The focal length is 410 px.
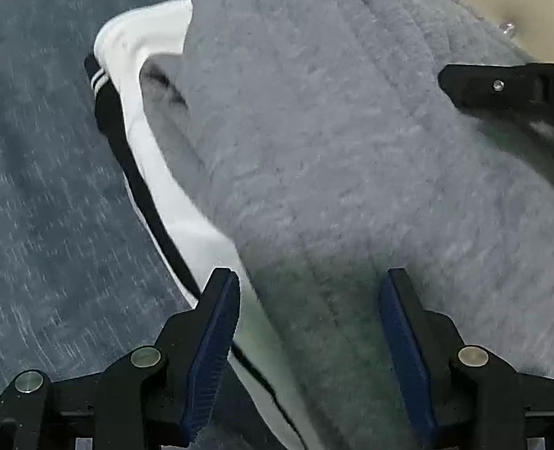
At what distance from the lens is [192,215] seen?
0.192 meters

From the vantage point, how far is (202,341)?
84mm

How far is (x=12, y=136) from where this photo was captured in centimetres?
30.4

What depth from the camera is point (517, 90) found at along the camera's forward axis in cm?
13.3

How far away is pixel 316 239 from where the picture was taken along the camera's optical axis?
0.118m

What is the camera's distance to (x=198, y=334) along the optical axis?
8.6 centimetres

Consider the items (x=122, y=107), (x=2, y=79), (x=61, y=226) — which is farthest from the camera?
(x=2, y=79)

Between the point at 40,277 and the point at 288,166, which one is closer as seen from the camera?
the point at 288,166

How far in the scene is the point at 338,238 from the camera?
0.119 m

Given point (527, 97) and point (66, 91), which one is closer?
point (527, 97)

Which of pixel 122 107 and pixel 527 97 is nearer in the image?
pixel 527 97

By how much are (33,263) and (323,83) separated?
243mm

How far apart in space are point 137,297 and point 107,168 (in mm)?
117

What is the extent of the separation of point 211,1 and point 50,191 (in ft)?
0.687

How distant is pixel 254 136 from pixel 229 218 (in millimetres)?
29

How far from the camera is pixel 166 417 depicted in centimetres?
6.6

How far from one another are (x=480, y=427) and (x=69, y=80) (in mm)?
419

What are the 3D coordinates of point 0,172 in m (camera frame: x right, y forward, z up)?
(-0.232, 0.285, 0.035)

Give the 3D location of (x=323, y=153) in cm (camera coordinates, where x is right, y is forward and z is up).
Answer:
(1.5, 13.1, 2.3)

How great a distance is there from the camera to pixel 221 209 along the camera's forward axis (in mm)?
127

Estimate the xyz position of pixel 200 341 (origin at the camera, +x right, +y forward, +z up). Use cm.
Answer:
(-1.6, 8.3, -2.5)

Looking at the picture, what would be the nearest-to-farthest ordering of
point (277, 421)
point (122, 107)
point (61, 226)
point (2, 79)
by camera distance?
point (277, 421) → point (122, 107) → point (61, 226) → point (2, 79)
